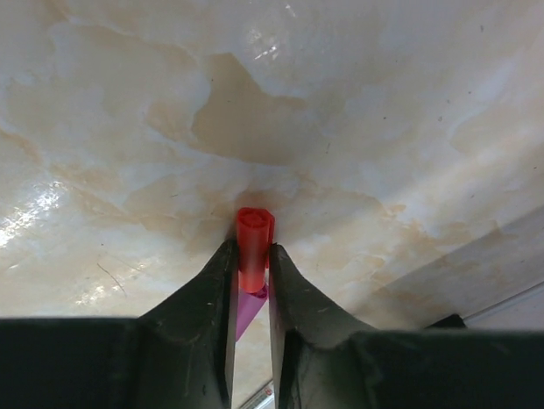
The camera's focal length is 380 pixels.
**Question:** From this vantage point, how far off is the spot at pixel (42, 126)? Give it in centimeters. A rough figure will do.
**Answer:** 10 cm.

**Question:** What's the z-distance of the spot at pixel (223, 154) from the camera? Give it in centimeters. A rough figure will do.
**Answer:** That's 12 cm.

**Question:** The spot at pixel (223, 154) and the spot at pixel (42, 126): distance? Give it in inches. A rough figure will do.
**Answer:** I get 2 in.

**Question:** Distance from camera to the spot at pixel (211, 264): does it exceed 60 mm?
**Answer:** Yes

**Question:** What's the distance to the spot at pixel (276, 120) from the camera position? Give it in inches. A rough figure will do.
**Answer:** Somewhere near 4 in.

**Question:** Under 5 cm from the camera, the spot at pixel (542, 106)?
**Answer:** No

